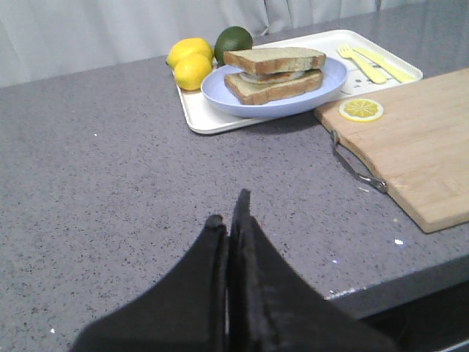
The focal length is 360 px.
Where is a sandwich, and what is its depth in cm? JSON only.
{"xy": [275, 73], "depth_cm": 54.7}
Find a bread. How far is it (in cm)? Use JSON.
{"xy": [250, 93], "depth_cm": 52.5}
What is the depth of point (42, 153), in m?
0.530
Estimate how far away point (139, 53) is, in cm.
78.1
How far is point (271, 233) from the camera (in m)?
0.364
